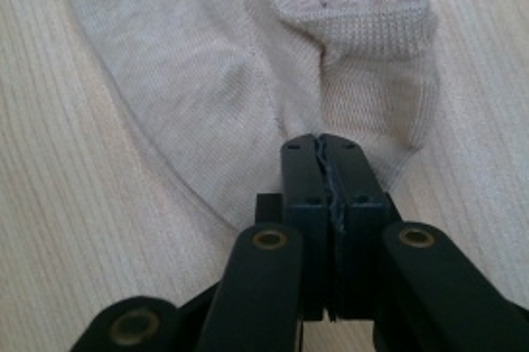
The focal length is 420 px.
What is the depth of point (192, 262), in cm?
11.2
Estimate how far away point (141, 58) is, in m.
0.116
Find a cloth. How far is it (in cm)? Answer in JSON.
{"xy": [263, 49], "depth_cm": 10.2}
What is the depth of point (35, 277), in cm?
11.2
